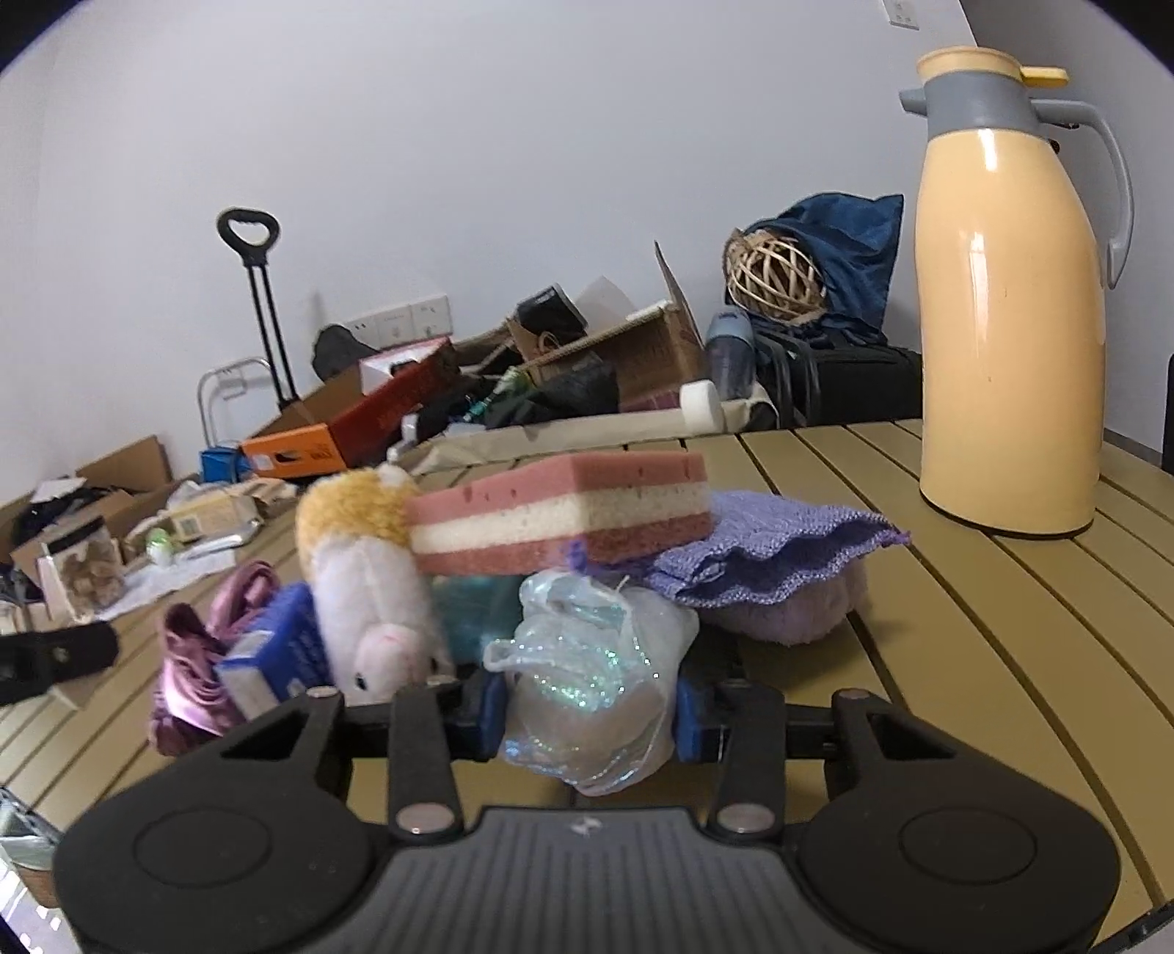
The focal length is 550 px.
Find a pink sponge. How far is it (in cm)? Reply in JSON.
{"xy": [601, 505], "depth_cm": 16.2}
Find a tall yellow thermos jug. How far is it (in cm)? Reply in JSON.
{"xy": [1012, 269], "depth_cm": 21.1}
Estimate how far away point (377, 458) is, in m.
0.744
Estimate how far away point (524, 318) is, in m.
0.916
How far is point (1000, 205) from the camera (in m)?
0.202
